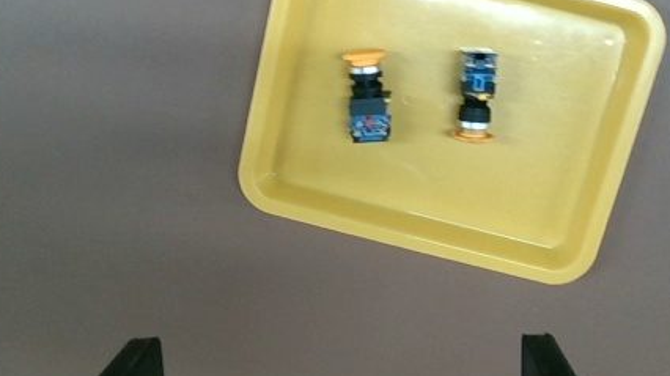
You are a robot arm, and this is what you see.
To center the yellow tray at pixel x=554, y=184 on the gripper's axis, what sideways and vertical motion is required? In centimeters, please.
The alignment correction needed for the yellow tray at pixel x=554, y=184 in the gripper's own frame is 17.4 cm to the right and 4.3 cm down.
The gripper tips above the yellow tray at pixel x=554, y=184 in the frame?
No.
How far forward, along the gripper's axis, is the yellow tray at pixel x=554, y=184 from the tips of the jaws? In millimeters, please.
397 mm forward.
